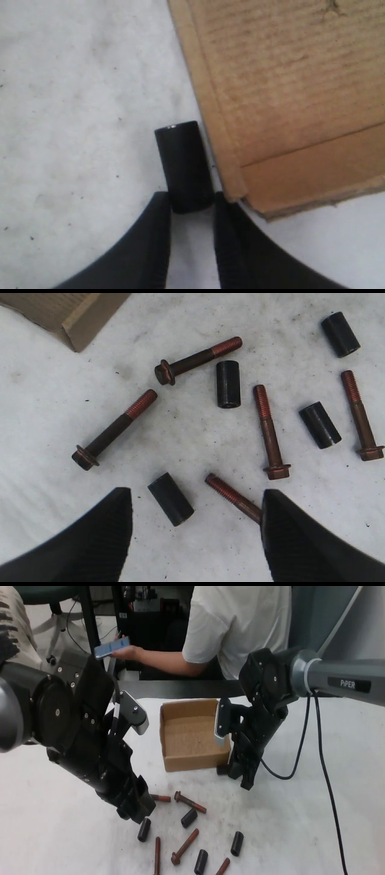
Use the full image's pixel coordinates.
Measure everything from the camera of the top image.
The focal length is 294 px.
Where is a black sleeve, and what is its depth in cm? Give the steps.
Location: (183, 162)
Opposite edges: (176, 124), (195, 212)
Span in pixels = √((195 − 176)² + (212 − 124)²) = 90 px
True span ≈ 3.5 cm
Depth = focal length × true span / span in pixels = 294 × 3.5 / 90 = 11.4 cm
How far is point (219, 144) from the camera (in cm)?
8.6
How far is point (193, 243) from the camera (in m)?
0.125
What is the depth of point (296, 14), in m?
0.125
